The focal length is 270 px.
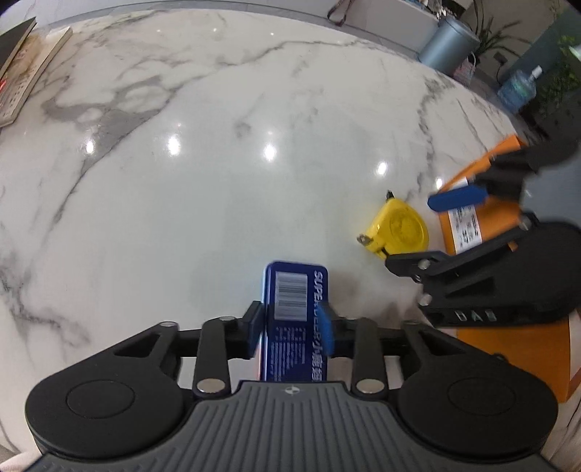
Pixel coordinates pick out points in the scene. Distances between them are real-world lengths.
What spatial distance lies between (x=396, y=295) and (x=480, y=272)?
0.108m

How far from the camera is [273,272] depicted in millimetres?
170

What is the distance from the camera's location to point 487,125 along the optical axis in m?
0.386

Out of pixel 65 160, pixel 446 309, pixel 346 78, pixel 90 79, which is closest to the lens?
pixel 446 309

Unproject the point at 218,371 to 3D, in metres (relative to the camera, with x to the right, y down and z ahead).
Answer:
(-0.020, 0.036, 0.067)

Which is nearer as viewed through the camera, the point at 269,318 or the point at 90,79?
the point at 269,318

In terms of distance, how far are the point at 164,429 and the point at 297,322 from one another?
124mm

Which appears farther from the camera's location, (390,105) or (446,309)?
(390,105)

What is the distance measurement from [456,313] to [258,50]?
0.331 metres

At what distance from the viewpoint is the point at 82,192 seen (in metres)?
0.162

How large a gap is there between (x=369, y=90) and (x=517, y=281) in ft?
0.972

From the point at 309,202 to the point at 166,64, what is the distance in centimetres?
22.3

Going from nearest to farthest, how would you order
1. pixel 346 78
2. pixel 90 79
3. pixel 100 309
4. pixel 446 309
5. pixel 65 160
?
pixel 446 309 < pixel 100 309 < pixel 65 160 < pixel 90 79 < pixel 346 78

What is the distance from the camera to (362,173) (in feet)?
0.777

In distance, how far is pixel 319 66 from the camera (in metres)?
0.284

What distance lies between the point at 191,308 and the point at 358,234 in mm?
138

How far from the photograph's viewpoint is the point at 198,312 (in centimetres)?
16.2

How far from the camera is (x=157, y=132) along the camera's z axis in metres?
0.196

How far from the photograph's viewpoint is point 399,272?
0.561 ft

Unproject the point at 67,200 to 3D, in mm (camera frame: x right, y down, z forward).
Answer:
(-175, -33, 156)

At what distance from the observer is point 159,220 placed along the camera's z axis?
0.174 metres

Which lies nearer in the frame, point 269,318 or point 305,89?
point 269,318

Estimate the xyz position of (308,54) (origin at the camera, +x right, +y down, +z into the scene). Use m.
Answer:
(0.022, -0.243, 0.289)
